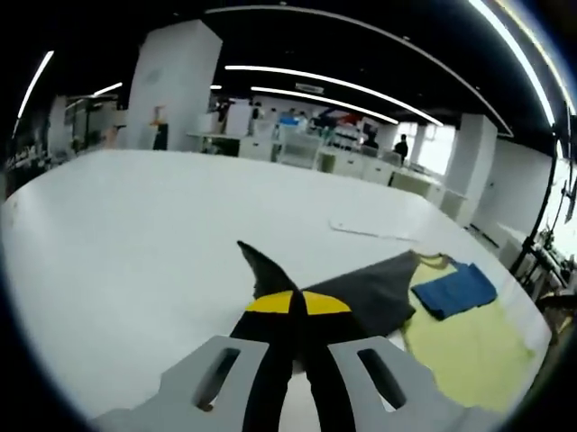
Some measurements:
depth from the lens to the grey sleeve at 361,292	0.258 m
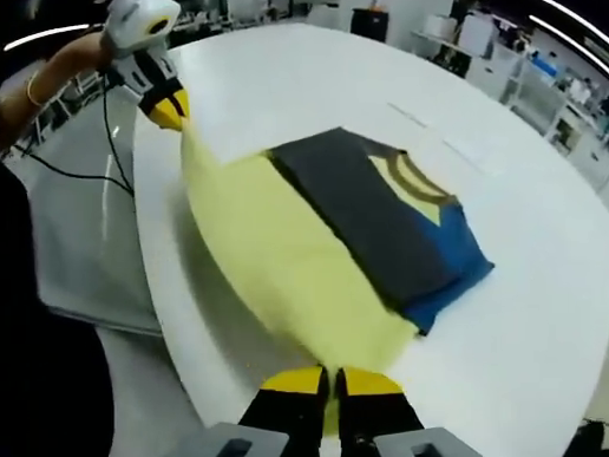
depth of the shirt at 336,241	0.286 m
